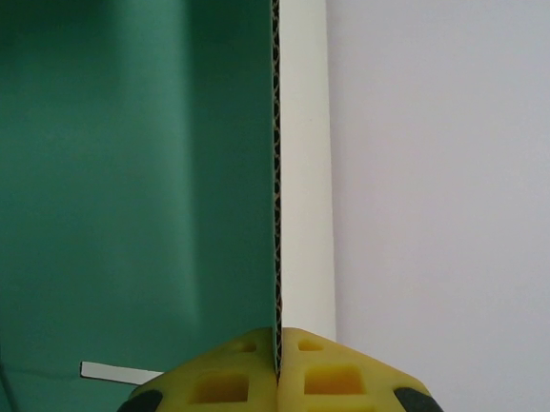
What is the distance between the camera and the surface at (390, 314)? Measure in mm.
531
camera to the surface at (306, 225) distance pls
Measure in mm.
431
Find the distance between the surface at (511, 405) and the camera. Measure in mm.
484
